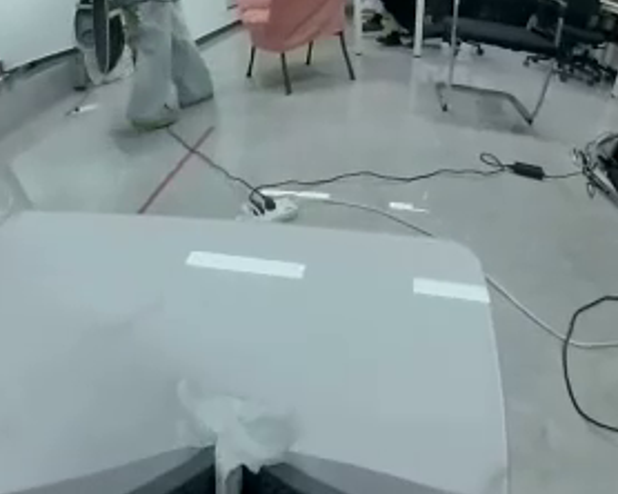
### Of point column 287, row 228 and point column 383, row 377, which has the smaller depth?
Point column 383, row 377.

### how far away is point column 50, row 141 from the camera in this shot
Roughly 1.834 m.

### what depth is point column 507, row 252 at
Roughly 0.946 m.

